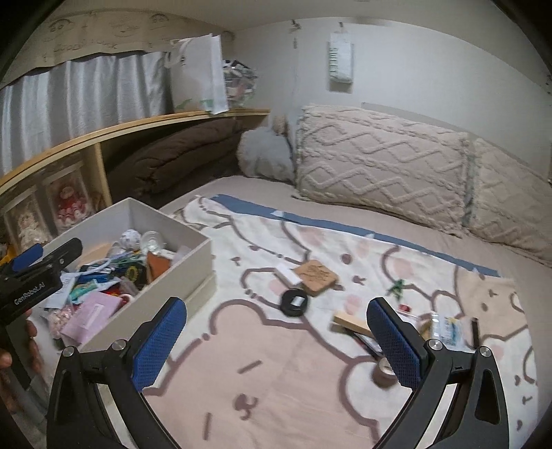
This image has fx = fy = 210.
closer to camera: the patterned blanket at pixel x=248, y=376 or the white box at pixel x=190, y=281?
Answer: patterned blanket
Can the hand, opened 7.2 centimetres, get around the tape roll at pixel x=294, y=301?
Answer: Yep.
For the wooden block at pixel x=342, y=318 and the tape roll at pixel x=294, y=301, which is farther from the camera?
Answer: tape roll
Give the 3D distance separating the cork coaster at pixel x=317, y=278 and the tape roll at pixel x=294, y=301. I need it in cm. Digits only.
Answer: 7.4
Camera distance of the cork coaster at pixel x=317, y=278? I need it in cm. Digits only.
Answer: 38.3
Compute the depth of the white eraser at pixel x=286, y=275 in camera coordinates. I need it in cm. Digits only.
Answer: 38.8
